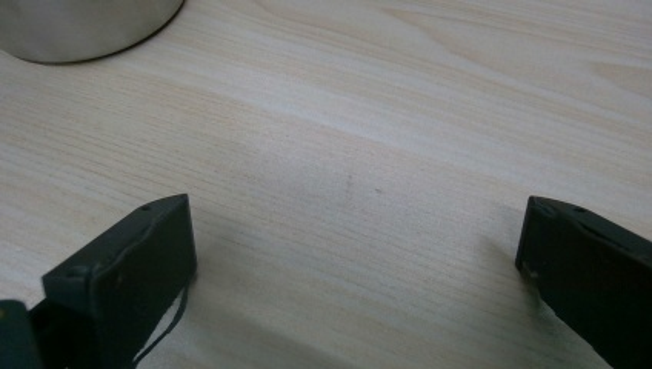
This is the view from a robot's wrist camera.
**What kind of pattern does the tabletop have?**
It has a pale wood-grain pattern of fine streaks.

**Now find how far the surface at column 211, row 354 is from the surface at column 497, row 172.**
roughly 10.9 cm

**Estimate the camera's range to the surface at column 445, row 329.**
roughly 9.5 cm

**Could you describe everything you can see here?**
A pale surface with a wood-grain look fills most of the view. Two black gripper fingers reach in from the lower left and lower right, with a thin dark cable by the left one. At the top left, the rounded bottom of a shiny grey, metallic-looking object is partly in view.

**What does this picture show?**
It shows a mostly bare, light wood-look surface between two black gripper fingers, with part of a rounded grey metallic object at the top left.

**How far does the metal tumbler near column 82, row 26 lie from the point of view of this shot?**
roughly 12.6 cm

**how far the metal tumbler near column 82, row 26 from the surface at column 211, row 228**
roughly 9.4 cm

